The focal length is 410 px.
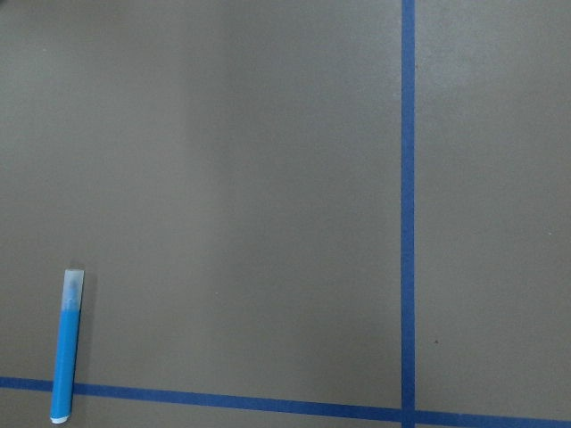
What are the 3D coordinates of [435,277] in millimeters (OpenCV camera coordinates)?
(115, 50, 315)

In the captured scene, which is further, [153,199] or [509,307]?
[153,199]

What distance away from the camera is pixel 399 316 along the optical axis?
12.53 inches

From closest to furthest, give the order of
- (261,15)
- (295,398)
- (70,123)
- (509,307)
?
(509,307) < (295,398) < (261,15) < (70,123)

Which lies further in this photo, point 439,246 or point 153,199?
point 153,199

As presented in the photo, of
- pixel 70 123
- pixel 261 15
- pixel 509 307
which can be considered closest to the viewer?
pixel 509 307

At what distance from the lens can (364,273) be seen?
326 mm

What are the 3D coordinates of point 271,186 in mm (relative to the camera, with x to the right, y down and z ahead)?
(-12, -22, 344)

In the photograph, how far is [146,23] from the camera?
0.38 meters

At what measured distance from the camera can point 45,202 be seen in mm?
384

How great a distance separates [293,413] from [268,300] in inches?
3.60

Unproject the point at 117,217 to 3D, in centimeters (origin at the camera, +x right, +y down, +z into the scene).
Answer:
(-15.1, 0.4, 36.9)

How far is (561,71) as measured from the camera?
30.7 centimetres

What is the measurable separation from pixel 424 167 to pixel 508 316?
0.416 feet

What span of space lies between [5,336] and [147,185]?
0.651 ft

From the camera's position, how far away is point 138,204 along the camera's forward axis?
1.201 feet

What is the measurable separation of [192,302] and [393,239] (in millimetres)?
175

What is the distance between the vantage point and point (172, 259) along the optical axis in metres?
0.36

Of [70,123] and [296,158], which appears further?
[70,123]

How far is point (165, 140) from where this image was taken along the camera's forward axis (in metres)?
0.36

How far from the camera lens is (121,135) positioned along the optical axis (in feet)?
1.23

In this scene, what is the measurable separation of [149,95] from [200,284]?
17.6 centimetres

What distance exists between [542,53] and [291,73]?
193 millimetres
